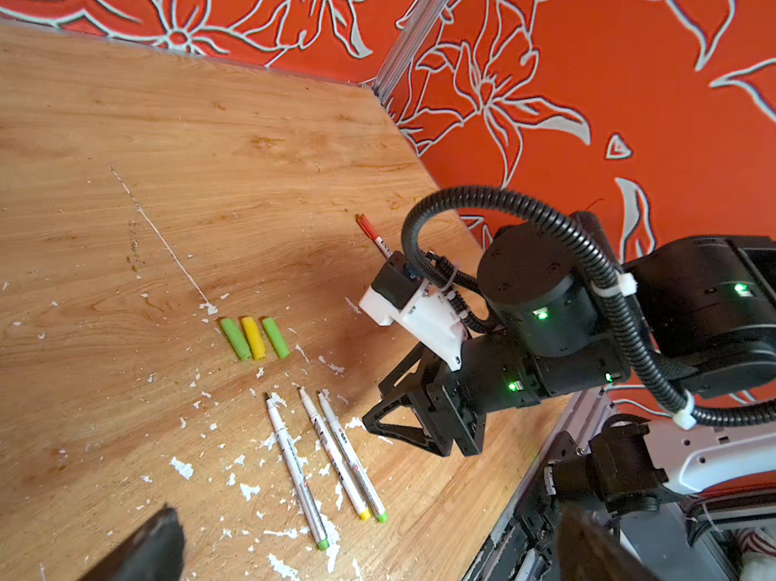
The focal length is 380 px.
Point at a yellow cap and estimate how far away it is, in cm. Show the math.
Location: (252, 333)
Endpoints: (247, 317), (261, 359)
Apparent size = √((261 − 247)² + (359 − 317)²) = 44 px
Physical size ≈ 4.3 cm
Distance = focal length × physical size / apparent size = 380 × 4.3 / 44 = 37.1 cm
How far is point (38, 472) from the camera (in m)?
0.251
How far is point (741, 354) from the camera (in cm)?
19.3
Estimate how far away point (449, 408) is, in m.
0.275
